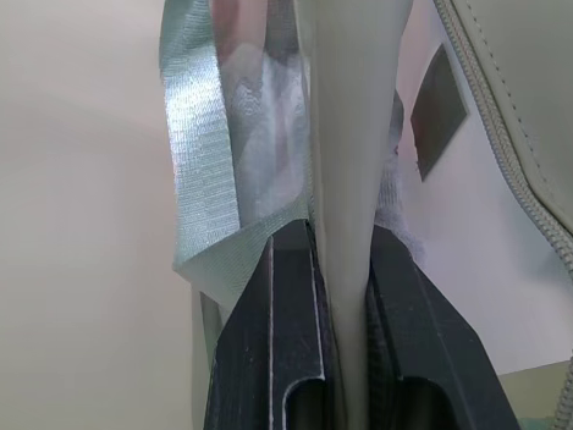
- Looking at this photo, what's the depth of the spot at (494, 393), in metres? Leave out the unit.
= 0.057
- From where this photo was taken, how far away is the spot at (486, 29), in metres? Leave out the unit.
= 0.098
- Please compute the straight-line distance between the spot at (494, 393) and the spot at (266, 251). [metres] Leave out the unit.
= 0.035
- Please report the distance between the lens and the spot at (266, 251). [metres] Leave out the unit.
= 0.072
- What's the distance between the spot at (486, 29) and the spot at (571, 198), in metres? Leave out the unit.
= 0.037
